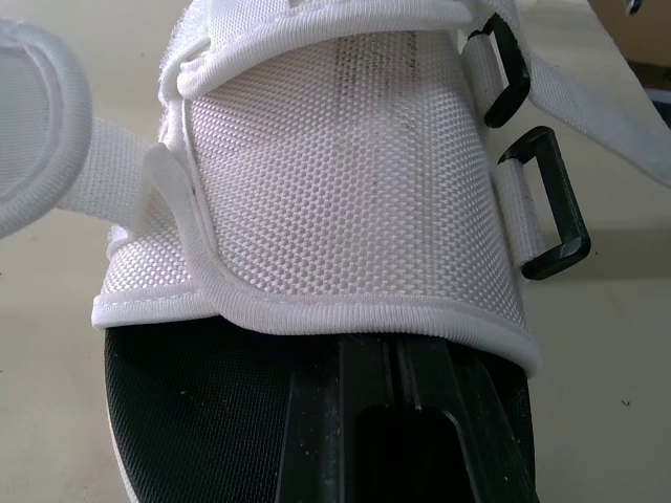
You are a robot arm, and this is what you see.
From where the picture was taken, the spot at (448, 71) is about 0.091 m away.
The image puts the spot at (373, 290) at a depth of 0.068 m.
Weighing the spot at (463, 389) against the spot at (141, 294) for camera distance, the nearer is the spot at (463, 389).
distance from the spot at (463, 389) to the spot at (452, 192) is roughly 0.038 m
In this image, the depth of the spot at (234, 52) is roughly 0.086 m.
